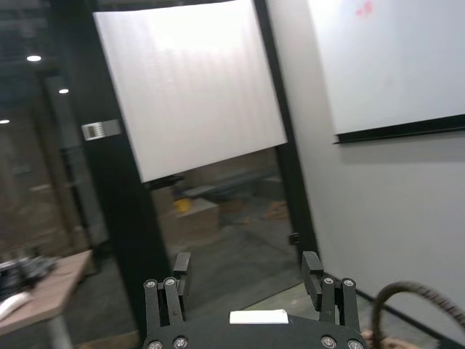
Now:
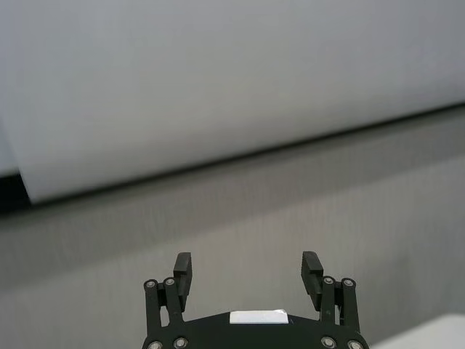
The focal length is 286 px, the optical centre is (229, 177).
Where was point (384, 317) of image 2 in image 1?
out of view
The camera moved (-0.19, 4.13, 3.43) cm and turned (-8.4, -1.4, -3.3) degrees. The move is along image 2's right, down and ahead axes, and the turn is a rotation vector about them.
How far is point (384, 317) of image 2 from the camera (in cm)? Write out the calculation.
In image 1: out of view, so can't triangulate
Depth: about 67.9 cm
